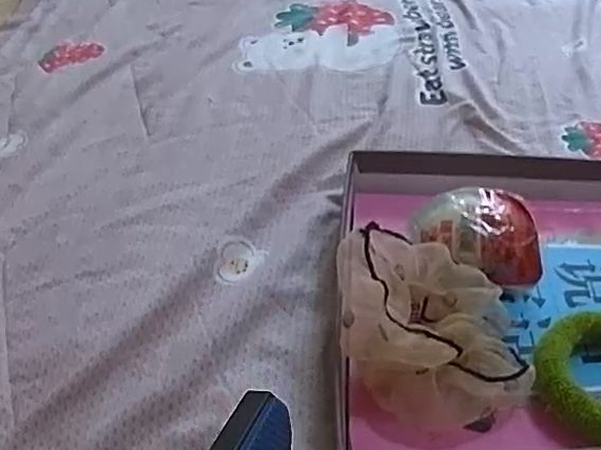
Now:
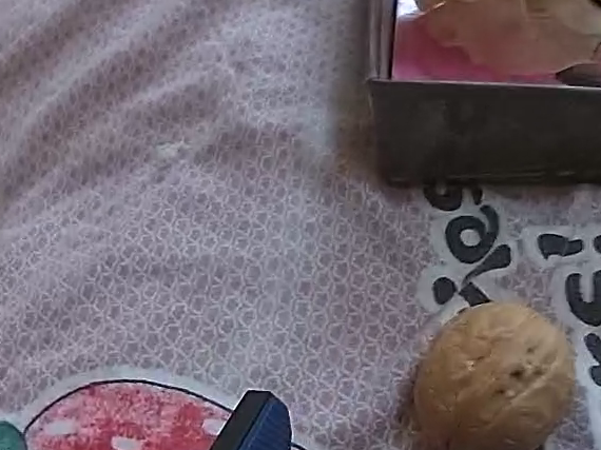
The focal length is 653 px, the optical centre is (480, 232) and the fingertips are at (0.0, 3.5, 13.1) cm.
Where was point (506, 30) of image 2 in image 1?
[423, 398]
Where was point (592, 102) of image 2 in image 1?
out of view
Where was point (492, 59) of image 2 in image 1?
[414, 419]
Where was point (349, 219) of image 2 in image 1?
out of view
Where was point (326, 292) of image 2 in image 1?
out of view
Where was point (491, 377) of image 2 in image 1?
out of view
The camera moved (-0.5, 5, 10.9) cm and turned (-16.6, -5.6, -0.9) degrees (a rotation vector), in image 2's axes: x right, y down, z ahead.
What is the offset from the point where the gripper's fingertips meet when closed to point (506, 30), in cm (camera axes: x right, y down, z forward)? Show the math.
Match in image 1: (423, 398)
Lens distortion: too large to triangulate
Estimated depth: about 18.6 cm
Right of the camera: about 0.8 cm
Down from the camera: about -6.0 cm
From the fingertips = (right, down, depth) - fingertips = (0.8, -6.0, 18.6) - (0.0, 3.5, 13.1) = (0.8, -9.5, 5.5) cm
Would closing now pinch that exact spot? no
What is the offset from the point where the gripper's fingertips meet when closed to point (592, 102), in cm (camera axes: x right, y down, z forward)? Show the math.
Match in image 1: out of view, so can't triangulate
Estimated depth: about 16.1 cm
Right of the camera = (x - centre x) * depth / focal length = (592 - 480) * 16.1 / 653 = 2.8 cm
Down from the camera = (y - centre y) * depth / focal length = (102 - 232) * 16.1 / 653 = -3.2 cm
From the fingertips = (right, down, depth) - fingertips = (2.8, -3.2, 16.1) - (0.0, 3.5, 13.1) = (2.8, -6.7, 3.0) cm
Would closing now pinch that exact spot? no
